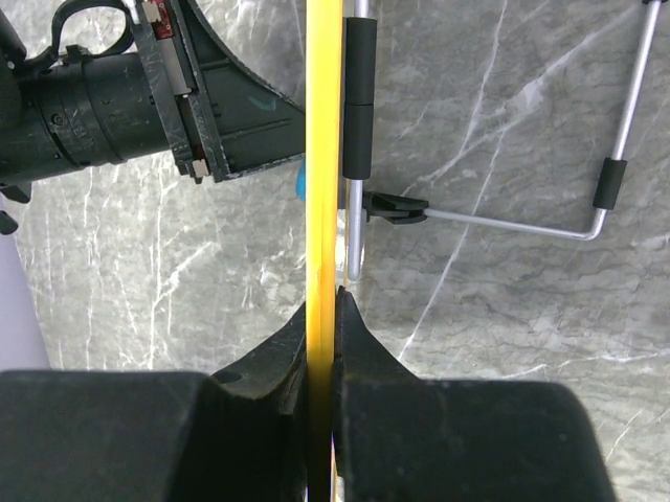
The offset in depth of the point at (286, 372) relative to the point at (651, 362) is -0.158 metres.
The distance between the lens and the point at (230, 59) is 0.221 metres.
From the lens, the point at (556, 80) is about 0.221 metres away.
